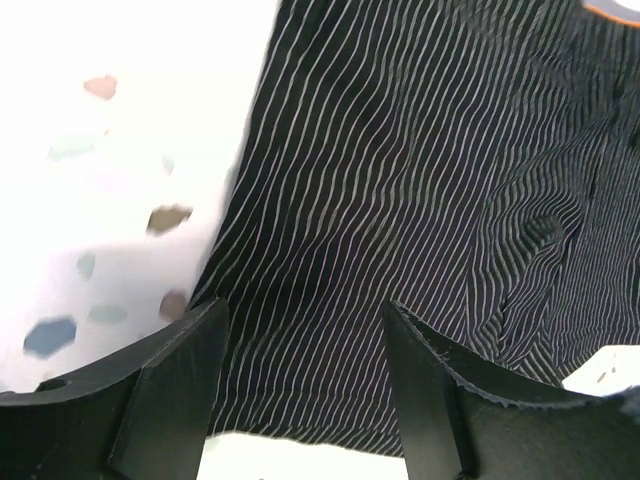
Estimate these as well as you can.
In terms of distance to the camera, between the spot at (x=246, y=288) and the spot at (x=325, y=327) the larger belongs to the spot at (x=325, y=327).
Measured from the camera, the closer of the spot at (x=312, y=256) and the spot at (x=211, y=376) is the spot at (x=211, y=376).
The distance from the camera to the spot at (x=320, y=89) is 15 centimetres.
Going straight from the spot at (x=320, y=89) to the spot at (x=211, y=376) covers 11 centimetres.
